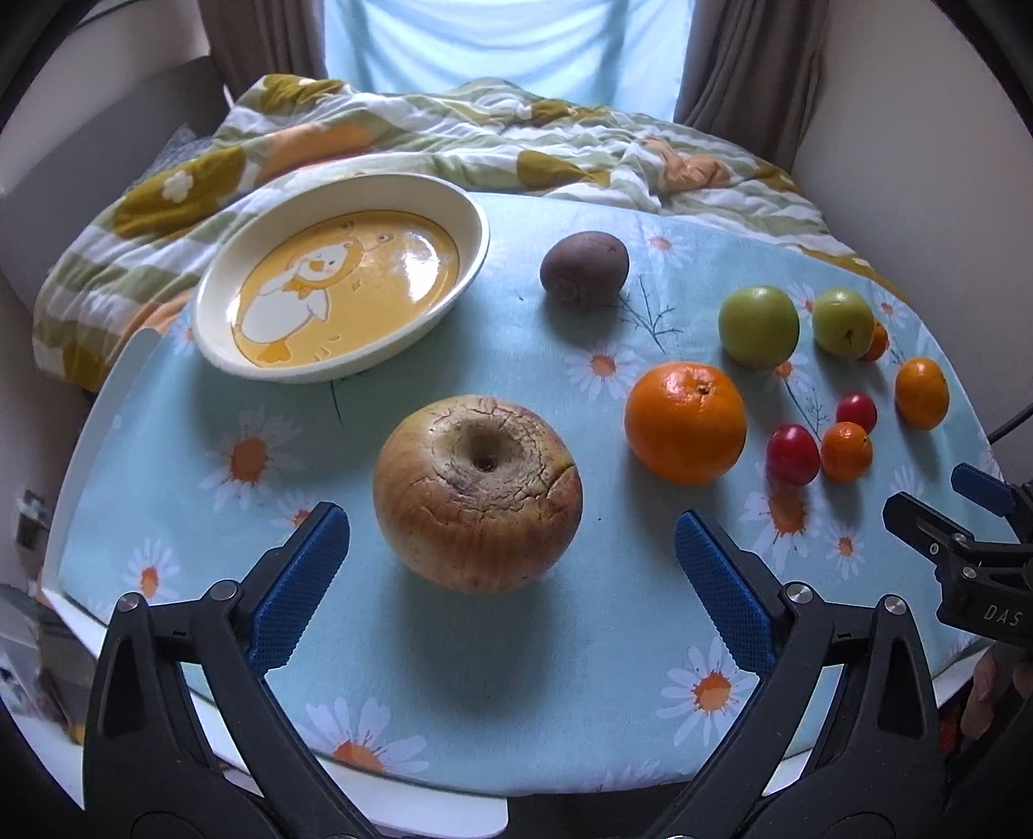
the wrinkled apple aperture needed ... 6.7cm
the empty duck plate range from camera ... 22.2cm
the empty duck plate at (475,242) → the wrinkled apple at (477,494) length ... 16.2cm
farther from camera (the daisy cloth vs the kiwi) ... the kiwi
the wrinkled apple vs the orange closest ... the wrinkled apple
